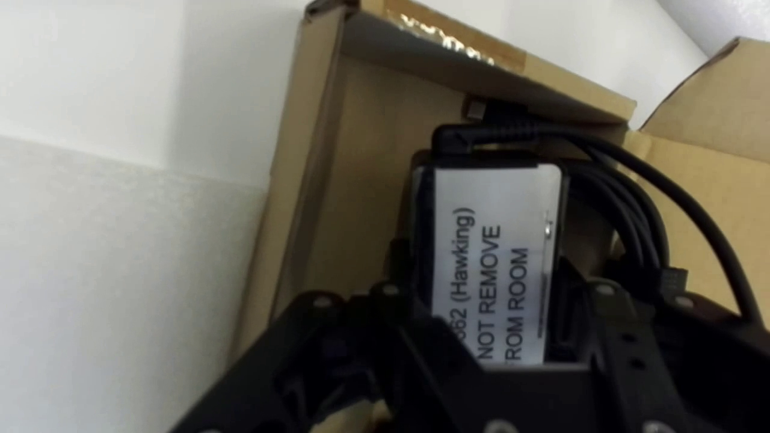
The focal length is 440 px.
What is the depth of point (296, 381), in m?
0.092
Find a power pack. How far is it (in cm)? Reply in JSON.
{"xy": [491, 252], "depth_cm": 14.5}
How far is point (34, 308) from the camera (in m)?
0.135
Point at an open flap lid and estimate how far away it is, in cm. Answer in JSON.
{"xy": [716, 169], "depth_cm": 16.9}
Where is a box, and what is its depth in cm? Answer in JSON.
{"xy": [292, 162], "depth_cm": 13.9}
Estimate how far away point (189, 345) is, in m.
0.158
